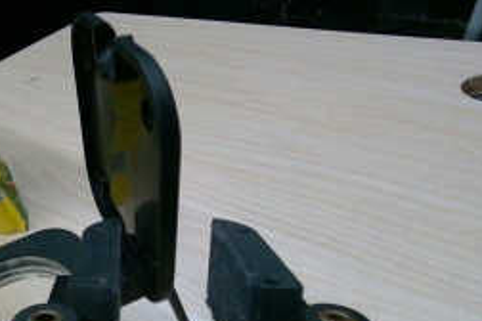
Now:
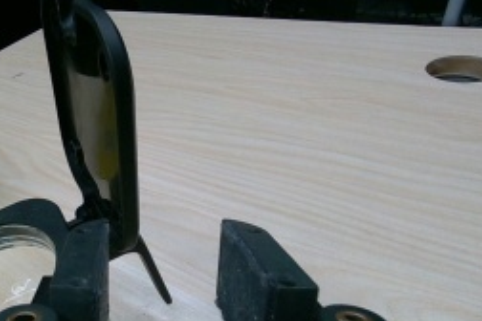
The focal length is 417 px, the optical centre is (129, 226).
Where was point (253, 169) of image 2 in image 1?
[278, 190]
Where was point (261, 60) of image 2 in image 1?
[285, 72]
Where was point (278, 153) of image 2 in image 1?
[304, 174]
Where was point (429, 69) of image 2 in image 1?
[464, 88]
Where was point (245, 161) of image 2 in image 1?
[270, 181]
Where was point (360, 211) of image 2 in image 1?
[393, 241]
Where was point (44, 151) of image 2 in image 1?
[61, 162]
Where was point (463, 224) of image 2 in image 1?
out of view
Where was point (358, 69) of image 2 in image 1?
[388, 86]
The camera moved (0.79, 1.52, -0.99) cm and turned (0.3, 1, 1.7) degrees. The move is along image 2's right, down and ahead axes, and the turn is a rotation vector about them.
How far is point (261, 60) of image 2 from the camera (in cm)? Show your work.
In image 1: (285, 72)
Lens distortion: small
Without the rotation = (285, 72) rotated by (-0.3, -1, -1.7) degrees = (272, 71)
Disparity in x = 272 − 261 = 11 px
Pixels from centre = 272 − 129 = 143 px
Depth = (focal length × move right − pixels from centre × move ahead) / disparity = (417 × 0.79 − 143 × (-0.99)) / 11 = (329.43 − (-141.57)) / 11 = 471 / 11 = 42.8 cm
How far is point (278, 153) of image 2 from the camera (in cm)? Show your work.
In image 1: (304, 174)
Lens distortion: small
Without the rotation = (304, 174) rotated by (-0.3, -1, -1.7) degrees = (294, 172)
Disparity in y = 172 − 153 = 19 px
Pixels from centre = 172 − 226 = -54 px
Depth = (focal length × move down − pixels from centre × move ahead) / disparity = (417 × 1.52 − (-54) × (-0.99)) / 19 = (633.84 − 53.46) / 19 = 580.38 / 19 = 30.5 cm
